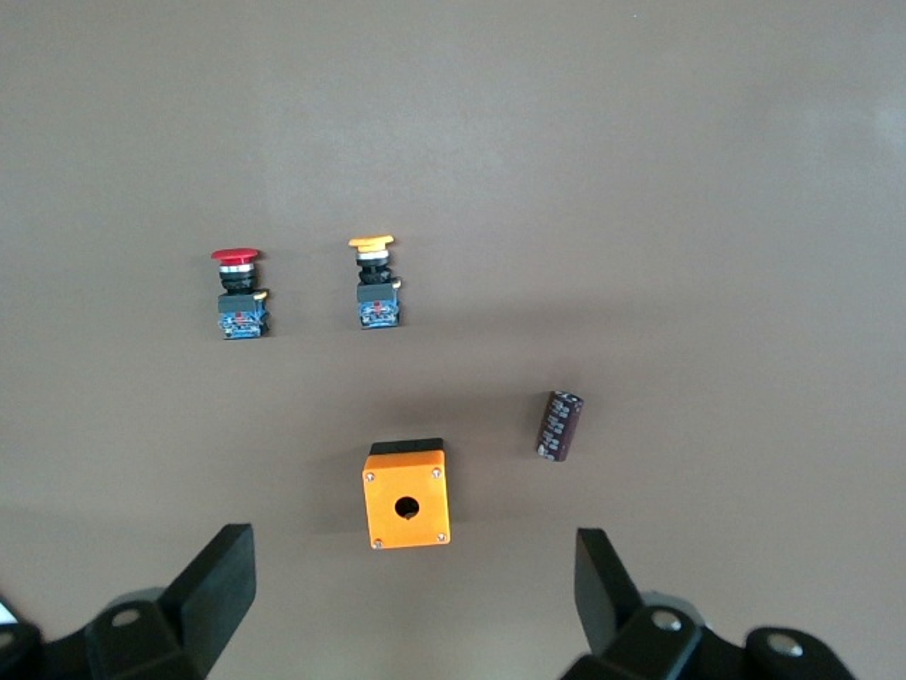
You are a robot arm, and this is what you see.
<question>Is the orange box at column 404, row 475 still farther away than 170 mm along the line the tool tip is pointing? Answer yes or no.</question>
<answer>yes</answer>
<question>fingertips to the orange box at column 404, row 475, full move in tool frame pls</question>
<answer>Move the gripper 32 mm to the left, 93 mm down and 309 mm forward.</answer>
